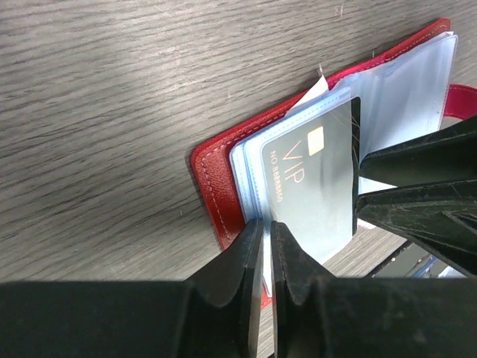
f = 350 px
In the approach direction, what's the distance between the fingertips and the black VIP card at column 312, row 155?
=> Approximately 2.2 centimetres.
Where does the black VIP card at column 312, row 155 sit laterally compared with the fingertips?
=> It comes to 2.1 centimetres to the right.
